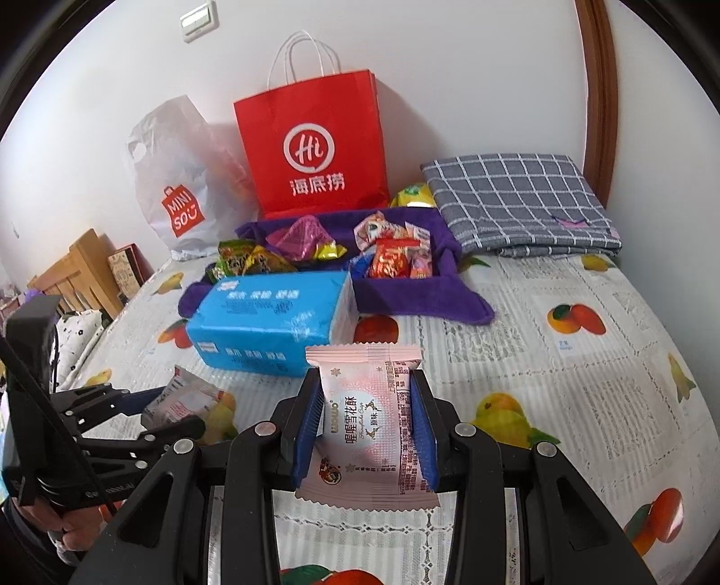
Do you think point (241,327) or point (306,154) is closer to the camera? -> point (241,327)
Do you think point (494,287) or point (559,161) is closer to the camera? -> point (494,287)
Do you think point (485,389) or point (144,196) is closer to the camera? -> point (485,389)
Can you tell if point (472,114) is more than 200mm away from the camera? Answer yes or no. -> yes
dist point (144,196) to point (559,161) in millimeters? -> 844
